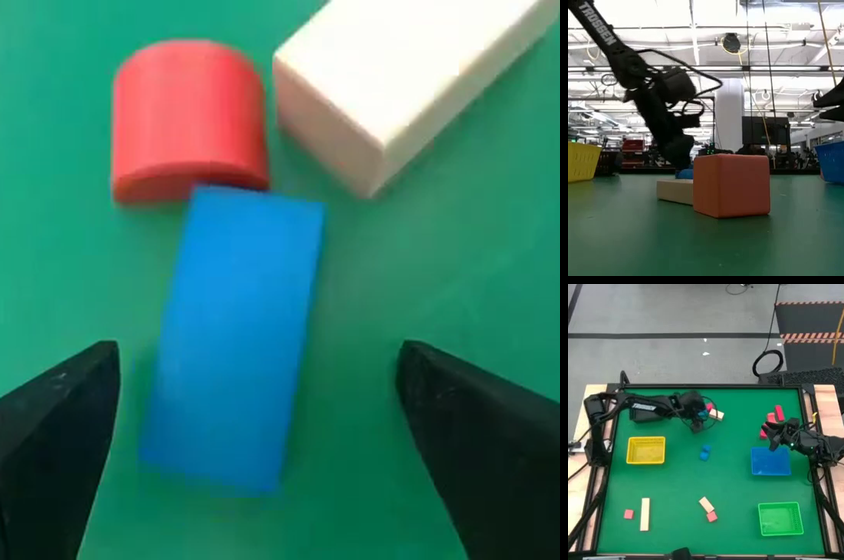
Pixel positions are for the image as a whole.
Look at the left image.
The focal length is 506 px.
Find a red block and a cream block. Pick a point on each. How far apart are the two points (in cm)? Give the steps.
Red block: at (190, 120), depth ~ 10.4 cm
Cream block: at (414, 70), depth ~ 8.8 cm
Gap in the image plane ~ 4.0 cm
Depth gap = 10.4 - 8.8 = 1.6 cm
Total distance = sqrt(gap in the image plane**2 + depth gap**2) = sqrt(4.0**2 + 1.6**2) = 4.3 cm
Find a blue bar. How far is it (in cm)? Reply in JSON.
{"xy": [234, 336], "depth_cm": 9.4}
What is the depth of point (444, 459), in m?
0.090
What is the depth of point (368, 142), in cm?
9.1
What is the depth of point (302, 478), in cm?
10.6
